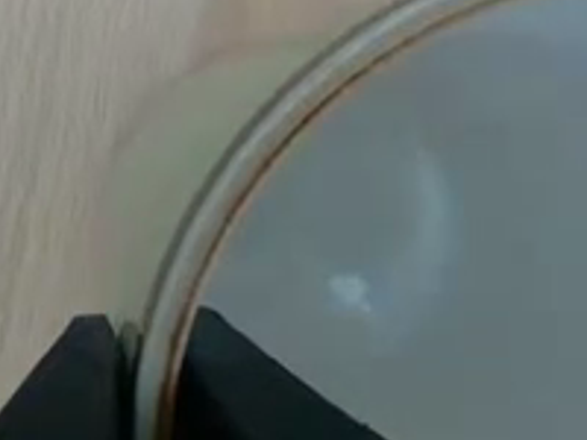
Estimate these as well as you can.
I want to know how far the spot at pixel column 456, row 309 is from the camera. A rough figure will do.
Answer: Around 14 centimetres
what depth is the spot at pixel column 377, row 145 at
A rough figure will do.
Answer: Around 13 centimetres
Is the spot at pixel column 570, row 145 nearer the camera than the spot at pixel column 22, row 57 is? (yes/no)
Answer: Yes
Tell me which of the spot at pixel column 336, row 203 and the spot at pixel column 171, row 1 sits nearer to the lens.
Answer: The spot at pixel column 336, row 203
